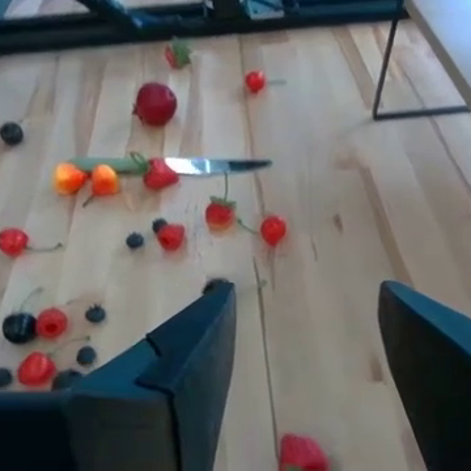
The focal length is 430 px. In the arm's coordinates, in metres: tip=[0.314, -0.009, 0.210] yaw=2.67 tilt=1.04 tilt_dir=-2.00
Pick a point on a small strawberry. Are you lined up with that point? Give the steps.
Small strawberry: pixel (300, 452)
Going straight down, the gripper lands at: (315, 469)
Offset right in the picture ≈ -0.009 m
Offset up in the picture ≈ 0.006 m
Picture right, in the arm's axes = (cos(yaw), sin(yaw)) = (cos(2.67), sin(2.67)) = (-0.891, 0.454)
Picture up, in the arm's axes = (-sin(yaw), cos(yaw)) = (-0.454, -0.891)
Move = offset right × picture right + offset up × picture up = -0.009 × (-0.891, 0.454) + 0.006 × (-0.454, -0.891) = (0.005, -0.009) m
Target = tip + move = (0.314, -0.009) + (0.005, -0.009) = (0.319, -0.018) m
Length of the move = √(0.005² + (-0.009)²) = 0.010 m
Lined up (within 0.02 m)? 0.010 < 0.02, so yes
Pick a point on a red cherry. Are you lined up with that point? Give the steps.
Red cherry: pixel (274, 226)
Going straight down, the gripper lands at: (315, 469)
Offset right in the picture ≈ -0.026 m
Offset up in the picture ≈ 0.190 m
Picture right, in the arm's axes = (cos(yaw), sin(yaw)) = (cos(2.67), sin(2.67)) = (-0.891, 0.454)
Picture up, in the arm's axes = (-sin(yaw), cos(yaw)) = (-0.454, -0.891)
Move = offset right × picture right + offset up × picture up = -0.026 × (-0.891, 0.454) + 0.190 × (-0.454, -0.891) = (-0.063, -0.181) m
Target = tip + move = (0.314, -0.009) + (-0.063, -0.181) = (0.251, -0.190) m
Length of the move = √((-0.063)² + (-0.181)²) = 0.192 m
Lined up (within 0.02 m)? 0.192 ≥ 0.02, so no
